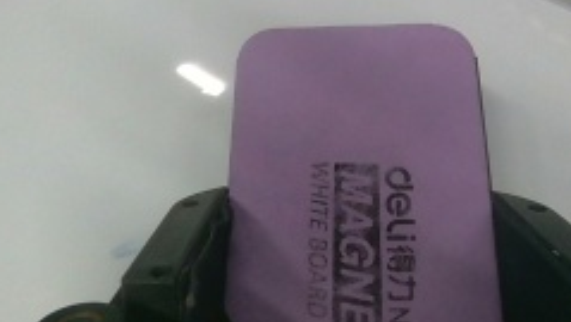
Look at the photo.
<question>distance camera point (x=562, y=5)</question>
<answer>145 mm</answer>
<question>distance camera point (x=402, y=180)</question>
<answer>87 mm</answer>
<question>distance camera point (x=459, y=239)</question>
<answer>82 mm</answer>
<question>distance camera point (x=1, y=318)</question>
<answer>122 mm</answer>
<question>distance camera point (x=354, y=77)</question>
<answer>94 mm</answer>
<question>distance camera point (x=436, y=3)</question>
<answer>149 mm</answer>
